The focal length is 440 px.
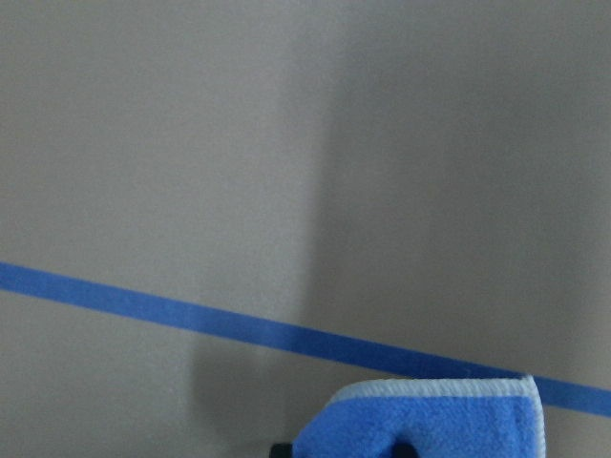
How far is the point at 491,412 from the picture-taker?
0.526 ft

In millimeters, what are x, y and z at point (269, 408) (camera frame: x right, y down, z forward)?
(-14, 69, 169)

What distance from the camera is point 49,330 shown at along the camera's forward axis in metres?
0.169

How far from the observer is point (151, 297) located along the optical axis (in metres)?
0.171

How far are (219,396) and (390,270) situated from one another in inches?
3.21

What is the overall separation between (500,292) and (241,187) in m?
0.108

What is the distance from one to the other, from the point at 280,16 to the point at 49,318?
0.481 feet

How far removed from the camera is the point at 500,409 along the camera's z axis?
0.528 ft

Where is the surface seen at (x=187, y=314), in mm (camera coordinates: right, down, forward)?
(-46, 34, 171)

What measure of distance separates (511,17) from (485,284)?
0.344ft

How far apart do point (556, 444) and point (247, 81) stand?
0.603 feet

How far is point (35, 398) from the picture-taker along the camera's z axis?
0.169 meters

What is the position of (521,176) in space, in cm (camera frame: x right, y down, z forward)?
(8.3, -2.0, 17.1)

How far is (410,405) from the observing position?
15.9 centimetres

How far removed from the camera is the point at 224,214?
0.170 metres

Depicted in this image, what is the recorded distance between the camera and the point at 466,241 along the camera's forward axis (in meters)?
0.170

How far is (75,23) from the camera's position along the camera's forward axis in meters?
0.171

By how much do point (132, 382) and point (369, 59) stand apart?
0.509 ft
